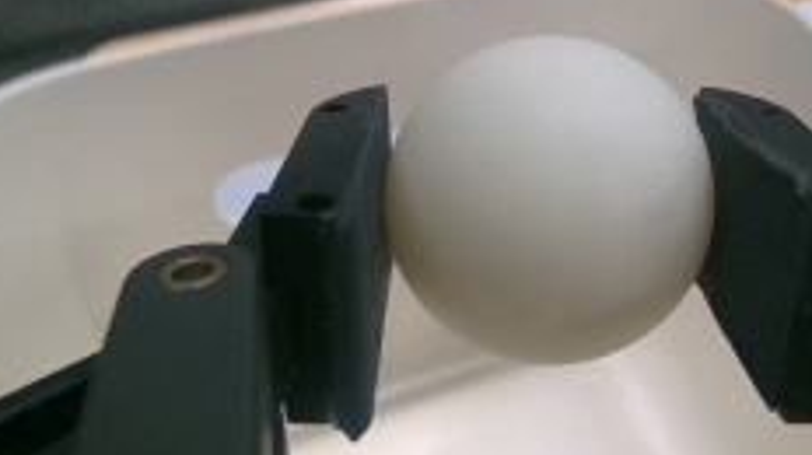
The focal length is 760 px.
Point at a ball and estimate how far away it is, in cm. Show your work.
Pixel: (551, 197)
Endpoints: (390, 199), (712, 199)
Span in pixels = 712 - 390 = 322 px
Real span: about 4.3 cm
Distance from the camera = focal length * real span / span in pixels = 760 * 4.3 / 322 = 10.1 cm
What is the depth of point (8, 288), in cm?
15.7
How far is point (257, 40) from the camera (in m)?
0.15
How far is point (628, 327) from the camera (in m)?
0.10
